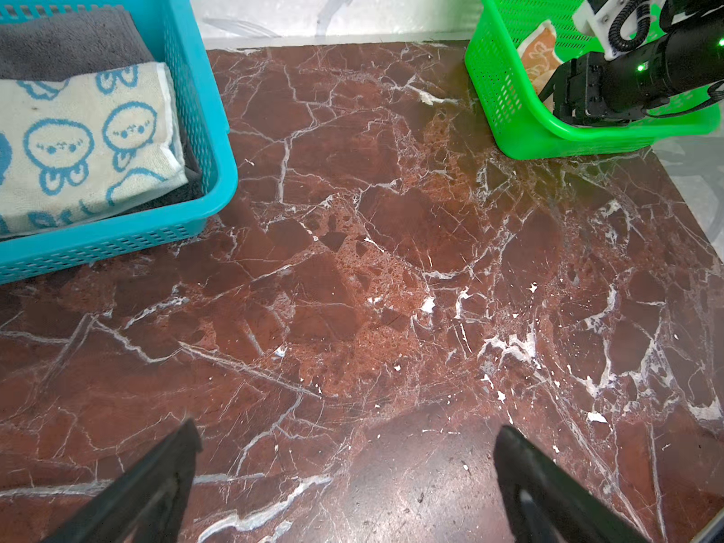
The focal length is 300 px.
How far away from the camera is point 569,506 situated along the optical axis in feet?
0.218

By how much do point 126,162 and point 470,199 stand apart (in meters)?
0.390

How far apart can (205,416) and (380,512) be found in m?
0.180

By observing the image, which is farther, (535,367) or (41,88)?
(535,367)

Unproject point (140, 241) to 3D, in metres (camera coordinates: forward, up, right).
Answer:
(0.254, 0.025, -0.193)

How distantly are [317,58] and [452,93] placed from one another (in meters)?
0.209

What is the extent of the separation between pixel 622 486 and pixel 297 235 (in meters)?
0.458

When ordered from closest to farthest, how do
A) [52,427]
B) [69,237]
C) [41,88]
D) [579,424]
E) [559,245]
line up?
[69,237] < [52,427] < [41,88] < [579,424] < [559,245]

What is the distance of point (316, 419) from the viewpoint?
29.0 cm

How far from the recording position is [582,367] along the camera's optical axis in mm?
401

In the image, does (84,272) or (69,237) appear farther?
(84,272)

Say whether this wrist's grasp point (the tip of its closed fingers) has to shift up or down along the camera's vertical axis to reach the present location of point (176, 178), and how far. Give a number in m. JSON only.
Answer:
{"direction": "up", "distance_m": 0.123}

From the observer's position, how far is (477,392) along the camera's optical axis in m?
0.348

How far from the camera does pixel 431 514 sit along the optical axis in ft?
0.977

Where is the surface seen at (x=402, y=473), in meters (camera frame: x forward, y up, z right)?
(0.300, -0.183, 0.038)

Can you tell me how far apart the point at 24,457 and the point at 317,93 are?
17.50 inches

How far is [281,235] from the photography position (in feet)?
1.084

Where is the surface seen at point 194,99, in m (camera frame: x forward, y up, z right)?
(0.243, 0.133, -0.139)

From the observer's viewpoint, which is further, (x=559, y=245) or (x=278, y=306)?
(x=559, y=245)

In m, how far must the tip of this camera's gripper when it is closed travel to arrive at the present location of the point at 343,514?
0.237

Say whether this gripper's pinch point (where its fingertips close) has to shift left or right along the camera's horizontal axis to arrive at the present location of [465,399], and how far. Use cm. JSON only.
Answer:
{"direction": "right", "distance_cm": 11.8}

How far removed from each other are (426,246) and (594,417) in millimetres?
278

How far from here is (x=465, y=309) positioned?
0.374 metres

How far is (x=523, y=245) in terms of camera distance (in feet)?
1.412

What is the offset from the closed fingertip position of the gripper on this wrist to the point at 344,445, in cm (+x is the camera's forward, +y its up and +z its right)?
(19.7, -10.4, -1.1)

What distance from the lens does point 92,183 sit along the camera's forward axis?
233 millimetres

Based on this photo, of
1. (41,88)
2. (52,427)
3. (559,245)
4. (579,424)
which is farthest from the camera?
(559,245)
